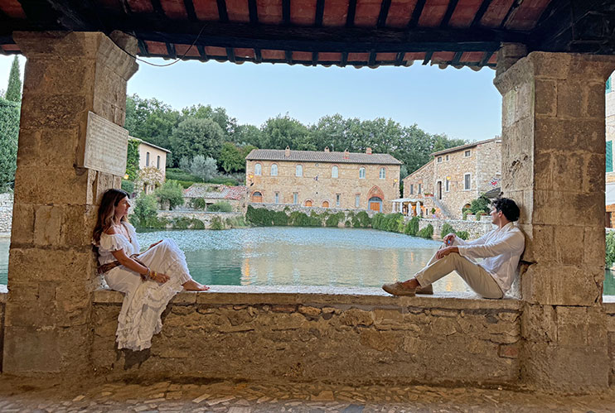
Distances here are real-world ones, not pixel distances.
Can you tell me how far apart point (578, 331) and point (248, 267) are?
953cm

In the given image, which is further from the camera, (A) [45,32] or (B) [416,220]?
(B) [416,220]

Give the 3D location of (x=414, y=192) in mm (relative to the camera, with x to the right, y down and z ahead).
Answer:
(9321, -1233, 30797)

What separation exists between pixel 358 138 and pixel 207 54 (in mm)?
42330

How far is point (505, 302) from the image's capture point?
2400 mm

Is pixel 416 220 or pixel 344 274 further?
pixel 416 220

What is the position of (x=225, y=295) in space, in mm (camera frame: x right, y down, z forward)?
(-560, 614, 2412)

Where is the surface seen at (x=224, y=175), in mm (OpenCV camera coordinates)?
(-8522, -3222, 36000)

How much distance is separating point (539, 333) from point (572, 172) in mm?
1096

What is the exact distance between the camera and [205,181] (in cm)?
3038

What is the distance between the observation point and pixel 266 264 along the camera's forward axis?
37.9 ft

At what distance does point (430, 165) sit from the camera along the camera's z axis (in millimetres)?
28266

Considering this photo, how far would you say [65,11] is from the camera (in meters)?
2.21

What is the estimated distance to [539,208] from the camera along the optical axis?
7.63ft

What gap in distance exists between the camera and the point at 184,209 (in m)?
22.8

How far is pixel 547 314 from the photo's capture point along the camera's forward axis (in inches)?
91.5

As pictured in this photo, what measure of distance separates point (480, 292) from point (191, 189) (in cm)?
2414

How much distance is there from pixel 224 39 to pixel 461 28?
1701 mm

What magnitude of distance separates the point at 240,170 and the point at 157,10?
35.2 metres

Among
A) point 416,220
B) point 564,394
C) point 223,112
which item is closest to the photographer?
point 564,394

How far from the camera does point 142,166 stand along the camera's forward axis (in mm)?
23141

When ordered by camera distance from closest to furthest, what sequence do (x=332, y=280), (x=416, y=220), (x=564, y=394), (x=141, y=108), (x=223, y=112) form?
1. (x=564, y=394)
2. (x=332, y=280)
3. (x=416, y=220)
4. (x=141, y=108)
5. (x=223, y=112)

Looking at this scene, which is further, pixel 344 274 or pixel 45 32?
pixel 344 274
